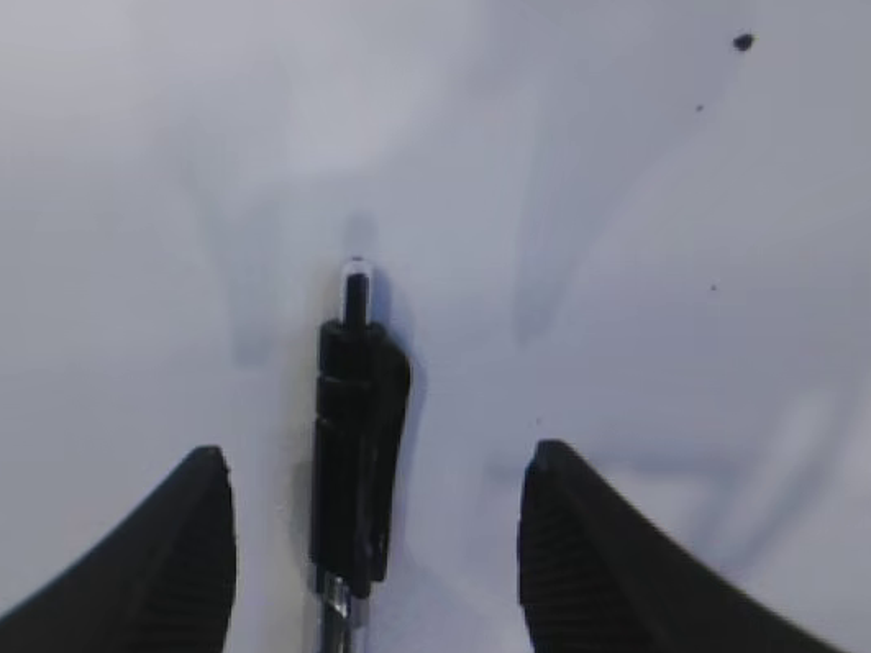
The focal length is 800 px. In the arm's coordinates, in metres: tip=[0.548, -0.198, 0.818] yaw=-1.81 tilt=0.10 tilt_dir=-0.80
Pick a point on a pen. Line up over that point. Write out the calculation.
Pen: pixel (363, 369)
Spot straight below the gripper: (368, 421)
Gap right in the image: about -0.001 m
Gap up in the image: about 0.009 m
Image right, in the arm's axes = (cos(yaw), sin(yaw)) = (cos(-1.81), sin(-1.81)) = (-0.237, -0.972)
Image up, in the arm's axes = (-sin(yaw), cos(yaw)) = (0.972, -0.237)
Move = gap right * image right + gap up * image up = -0.001 * (-0.237, -0.972) + 0.009 * (0.972, -0.237) = (0.009, -0.001) m
Target = tip + move = (0.548, -0.198) + (0.009, -0.001) = (0.557, -0.199) m
Length of the move = sqrt(0.009^2 + (-0.001)^2) = 0.009 m
Lined up to begin with (within 0.02 m)? 0.009 < 0.02, so yes
